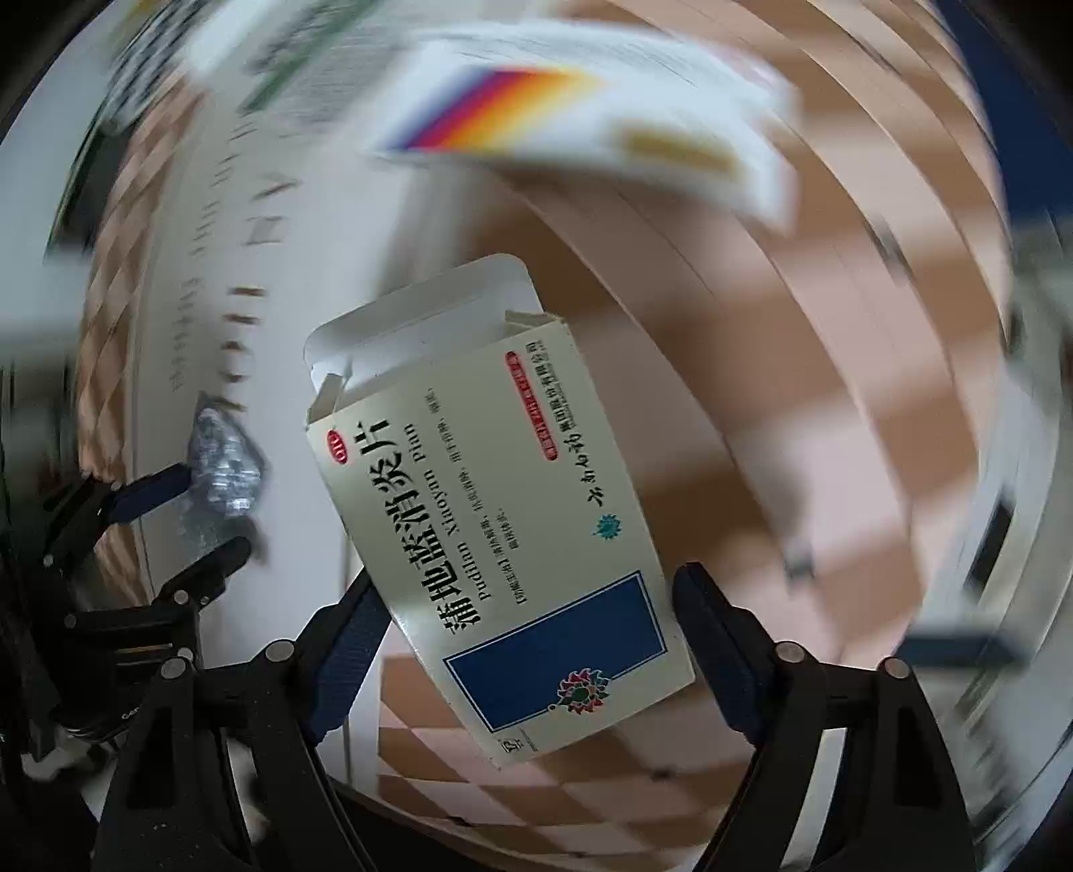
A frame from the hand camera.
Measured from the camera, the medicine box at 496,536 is 3.8 in away.
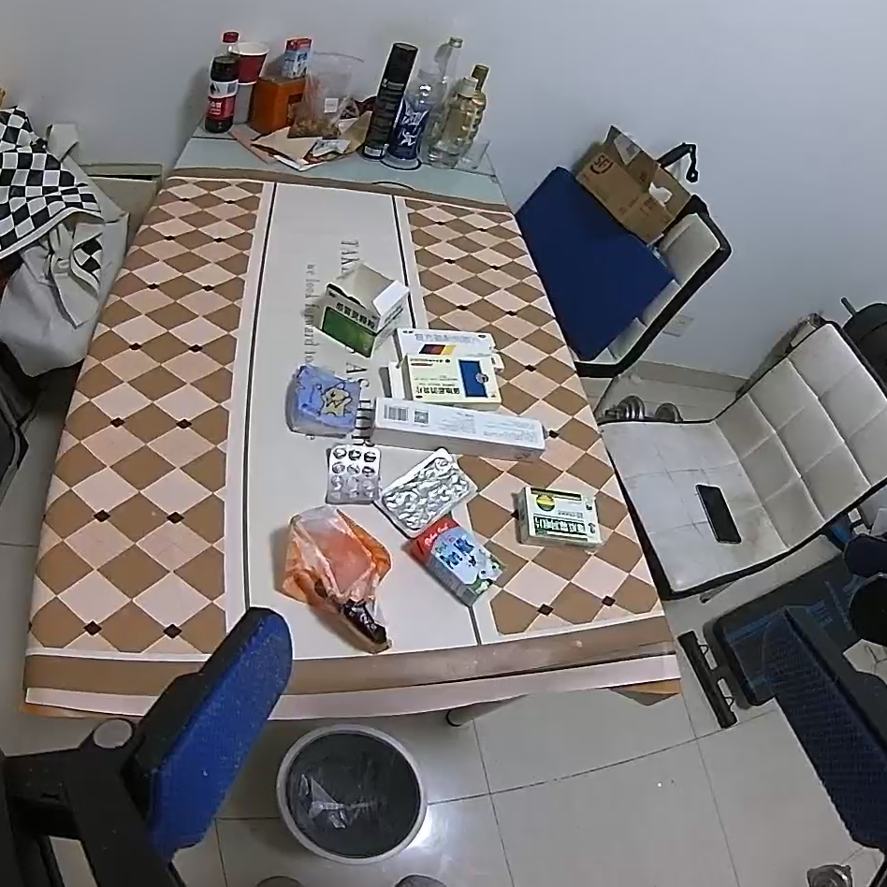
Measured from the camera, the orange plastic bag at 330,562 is 18.2 in away.
